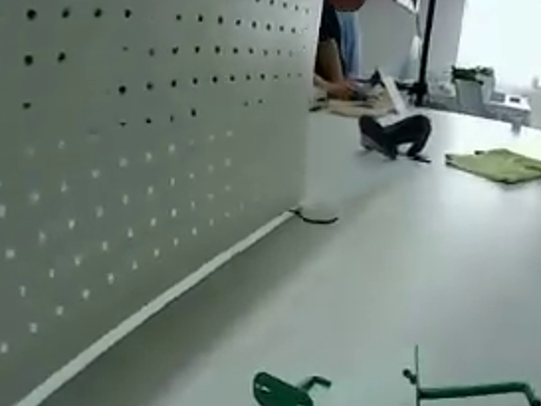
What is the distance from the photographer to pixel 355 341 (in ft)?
0.99

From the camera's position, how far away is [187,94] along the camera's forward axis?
332 mm

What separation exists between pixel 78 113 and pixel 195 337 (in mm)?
182

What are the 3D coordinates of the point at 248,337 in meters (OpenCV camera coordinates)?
(-0.021, 0.101, 0.311)

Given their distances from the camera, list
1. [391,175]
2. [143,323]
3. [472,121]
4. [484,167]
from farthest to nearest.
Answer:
[472,121]
[484,167]
[391,175]
[143,323]

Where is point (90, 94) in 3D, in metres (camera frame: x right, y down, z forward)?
(-0.123, -0.069, 0.251)

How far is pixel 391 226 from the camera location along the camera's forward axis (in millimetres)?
510

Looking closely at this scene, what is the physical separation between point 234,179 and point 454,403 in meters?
0.29

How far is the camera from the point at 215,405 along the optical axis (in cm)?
24.6

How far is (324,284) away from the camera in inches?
15.18

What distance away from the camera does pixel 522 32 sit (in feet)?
14.82

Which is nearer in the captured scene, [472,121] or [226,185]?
[226,185]

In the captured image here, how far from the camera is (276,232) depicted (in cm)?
49.4

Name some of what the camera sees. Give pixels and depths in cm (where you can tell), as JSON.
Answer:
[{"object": "white counter", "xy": [438, 276], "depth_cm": 39.3}, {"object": "pegboard", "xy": [62, 139], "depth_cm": 24.1}, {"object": "green mounting plate", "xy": [288, 397], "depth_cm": 23.0}, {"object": "green hook assembly", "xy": [472, 391]}]

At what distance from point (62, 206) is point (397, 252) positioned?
343 millimetres

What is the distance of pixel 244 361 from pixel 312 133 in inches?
33.99

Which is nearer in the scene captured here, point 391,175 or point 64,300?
point 64,300

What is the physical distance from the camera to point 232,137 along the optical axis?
0.40m
